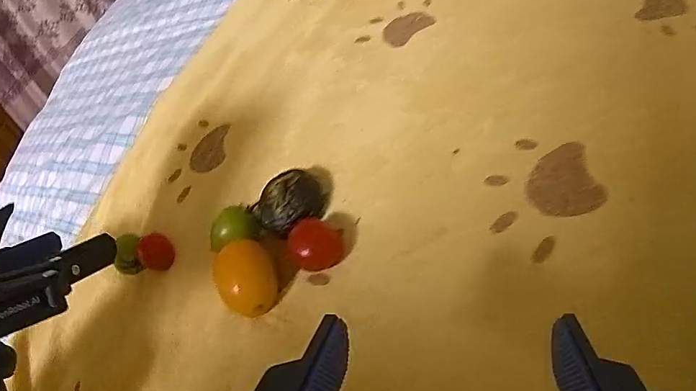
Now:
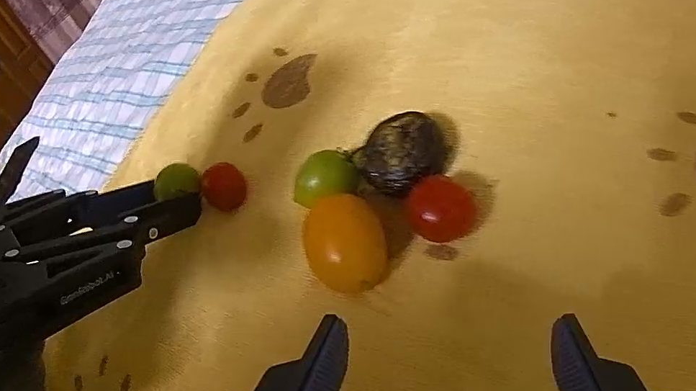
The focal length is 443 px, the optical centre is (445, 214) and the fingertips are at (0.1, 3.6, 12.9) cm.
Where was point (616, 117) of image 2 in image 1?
[460, 152]
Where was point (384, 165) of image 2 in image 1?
[272, 214]
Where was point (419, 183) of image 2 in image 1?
[296, 226]
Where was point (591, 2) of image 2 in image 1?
[454, 50]
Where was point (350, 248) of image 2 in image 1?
[247, 281]
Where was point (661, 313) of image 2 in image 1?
[488, 315]
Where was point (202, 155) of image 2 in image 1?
[146, 215]
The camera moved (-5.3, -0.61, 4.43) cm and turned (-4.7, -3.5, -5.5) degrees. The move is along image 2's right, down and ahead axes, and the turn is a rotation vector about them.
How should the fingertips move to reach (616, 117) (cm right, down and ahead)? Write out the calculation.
In image 1: (460, 152)
Lens distortion: too large to triangulate
Depth ≈ 19.3 cm
Right of the camera ≈ 8.0 cm
Down from the camera ≈ -4.5 cm
From the fingertips = (right, down, depth) − fingertips = (8.0, -4.5, 19.3) − (0.1, 3.6, 12.9) = (7.9, -8.1, 6.4) cm
If I closed now, would that point be between the fingertips? no
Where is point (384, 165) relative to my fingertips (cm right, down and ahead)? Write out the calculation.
In image 1: (272, 214)
Lens distortion: too large to triangulate
Depth ≈ 19.3 cm
Right of the camera = (x − centre x) × depth / focal length = (384 − 445) × 19.3 / 443 = -2.7 cm
Down from the camera = (y − centre y) × depth / focal length = (165 − 214) × 19.3 / 443 = -2.1 cm
From the fingertips = (right, down, depth) − fingertips = (-2.7, -2.1, 19.3) − (0.1, 3.6, 12.9) = (-2.8, -5.7, 6.4) cm
If I closed now, would that point be between the fingertips? no
